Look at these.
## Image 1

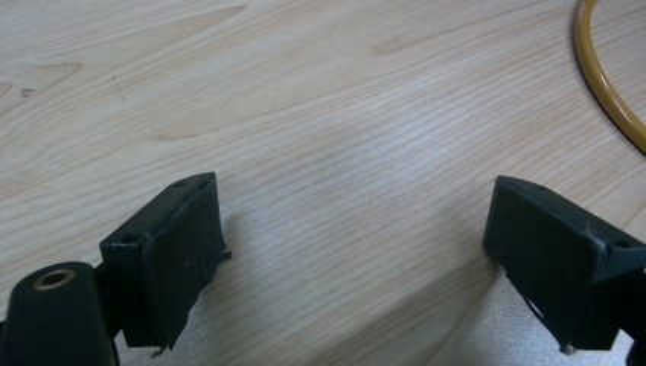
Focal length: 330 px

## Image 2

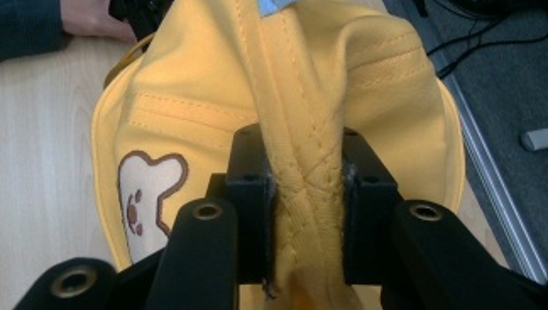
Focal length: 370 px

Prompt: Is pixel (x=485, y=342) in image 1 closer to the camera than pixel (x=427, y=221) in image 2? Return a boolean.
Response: False

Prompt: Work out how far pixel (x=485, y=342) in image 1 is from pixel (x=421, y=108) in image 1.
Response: 3.6 inches.

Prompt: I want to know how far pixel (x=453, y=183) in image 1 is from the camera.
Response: 5.0 inches.

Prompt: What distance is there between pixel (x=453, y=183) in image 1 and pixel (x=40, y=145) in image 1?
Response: 6.4 inches.

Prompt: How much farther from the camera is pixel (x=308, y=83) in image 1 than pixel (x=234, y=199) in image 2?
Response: 2.7 inches.

